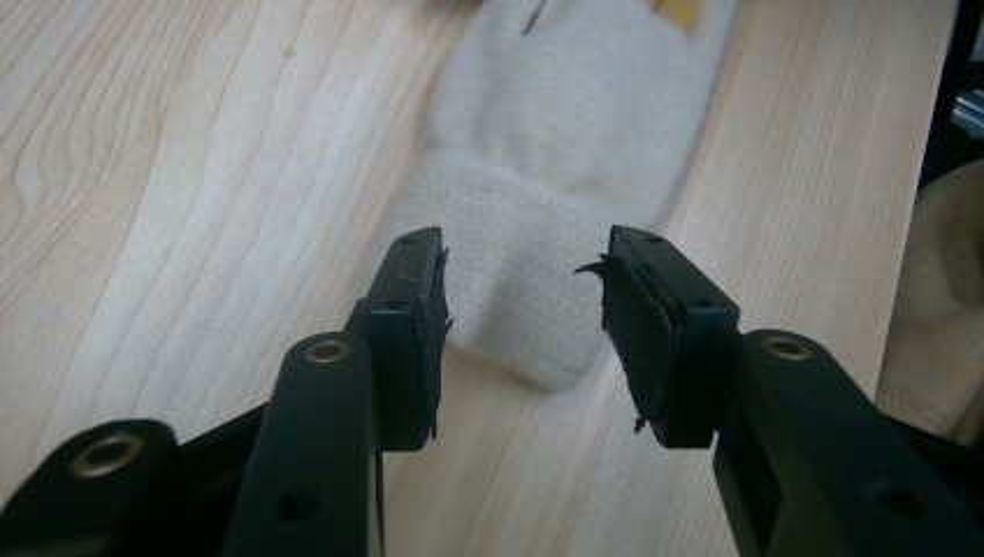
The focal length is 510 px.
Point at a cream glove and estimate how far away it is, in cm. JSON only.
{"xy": [576, 82], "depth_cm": 15.5}
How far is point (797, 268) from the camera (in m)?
0.180
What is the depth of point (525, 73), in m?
0.156
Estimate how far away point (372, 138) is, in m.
0.173
